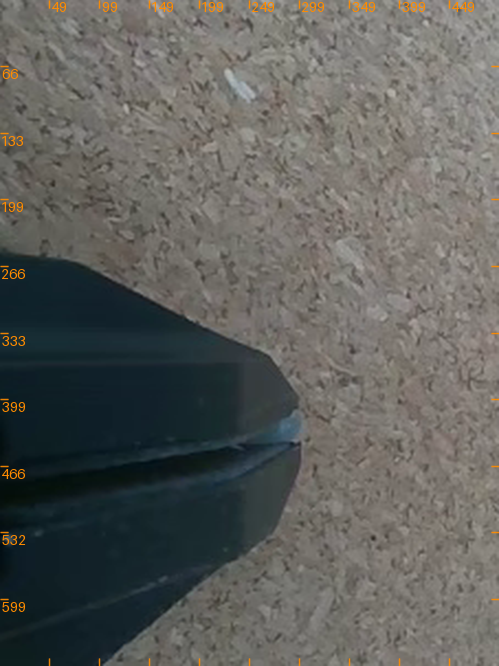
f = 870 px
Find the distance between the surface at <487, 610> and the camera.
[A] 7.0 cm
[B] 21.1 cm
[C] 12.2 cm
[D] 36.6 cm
[C]
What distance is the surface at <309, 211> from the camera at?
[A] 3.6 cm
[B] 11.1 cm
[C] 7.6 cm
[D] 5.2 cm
[B]
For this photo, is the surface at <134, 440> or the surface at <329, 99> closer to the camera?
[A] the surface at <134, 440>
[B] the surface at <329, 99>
[A]
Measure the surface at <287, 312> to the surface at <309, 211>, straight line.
1.4 cm.
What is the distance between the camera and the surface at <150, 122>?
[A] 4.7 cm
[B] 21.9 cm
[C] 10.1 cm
[C]
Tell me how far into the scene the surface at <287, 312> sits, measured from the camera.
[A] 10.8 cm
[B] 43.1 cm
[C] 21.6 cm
[A]
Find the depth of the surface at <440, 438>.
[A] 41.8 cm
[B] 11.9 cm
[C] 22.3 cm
[B]
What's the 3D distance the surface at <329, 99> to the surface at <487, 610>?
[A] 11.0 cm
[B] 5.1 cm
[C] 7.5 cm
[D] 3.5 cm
[C]
